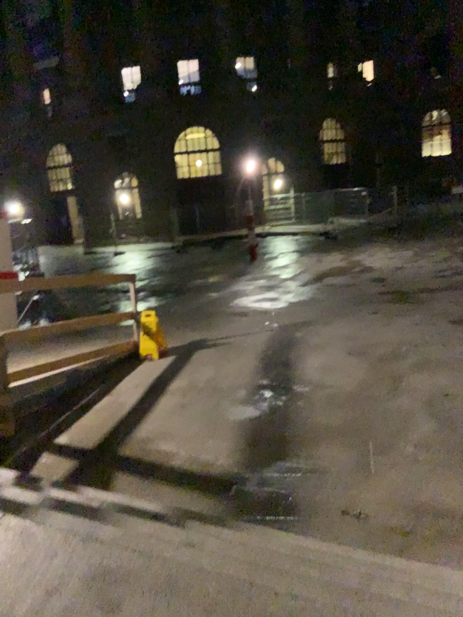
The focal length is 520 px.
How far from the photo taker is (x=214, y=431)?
15.4ft

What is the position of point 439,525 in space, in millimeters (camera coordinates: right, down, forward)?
(1289, 1385, 3201)

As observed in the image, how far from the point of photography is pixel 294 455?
4.19 m

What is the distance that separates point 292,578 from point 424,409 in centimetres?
326

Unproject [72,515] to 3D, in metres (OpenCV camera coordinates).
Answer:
(-0.80, 1.08, 2.62)

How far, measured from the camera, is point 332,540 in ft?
10.2

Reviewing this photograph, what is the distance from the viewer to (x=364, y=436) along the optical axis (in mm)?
4395

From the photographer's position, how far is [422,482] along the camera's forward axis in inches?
144

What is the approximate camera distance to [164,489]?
3.76m

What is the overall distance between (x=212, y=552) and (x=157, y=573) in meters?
0.42

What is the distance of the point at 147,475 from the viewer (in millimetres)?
4074

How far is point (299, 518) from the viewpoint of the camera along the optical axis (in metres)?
3.34

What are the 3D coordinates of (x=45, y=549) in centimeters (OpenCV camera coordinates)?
(-73, 98, 206)

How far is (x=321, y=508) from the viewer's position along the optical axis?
3.46 metres
